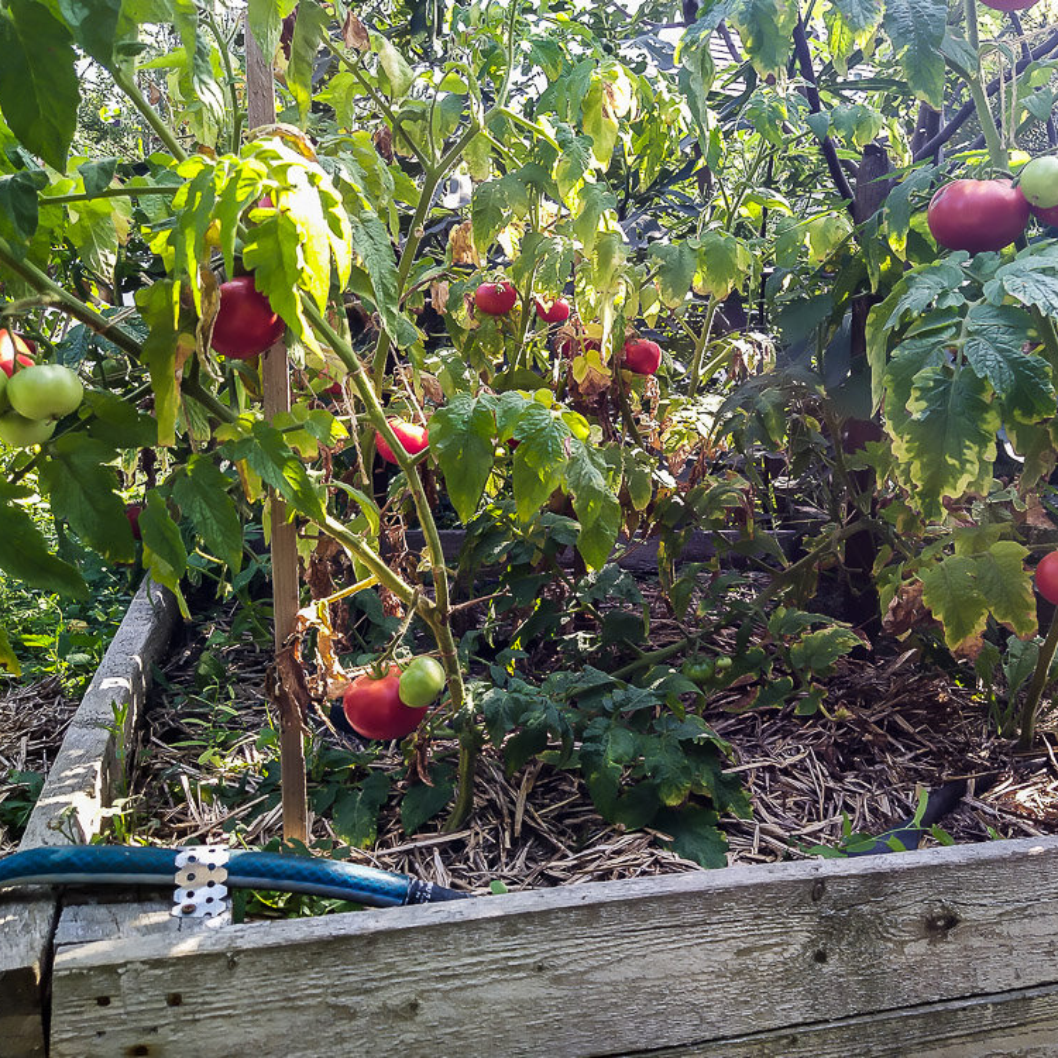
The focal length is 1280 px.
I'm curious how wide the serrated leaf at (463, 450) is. roughly 5.1 cm
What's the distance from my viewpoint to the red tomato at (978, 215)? roughly 113.8 cm
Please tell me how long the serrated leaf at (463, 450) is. roughly 10.1 cm
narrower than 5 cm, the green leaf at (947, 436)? no
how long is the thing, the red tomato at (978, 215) roughly 9.1 cm
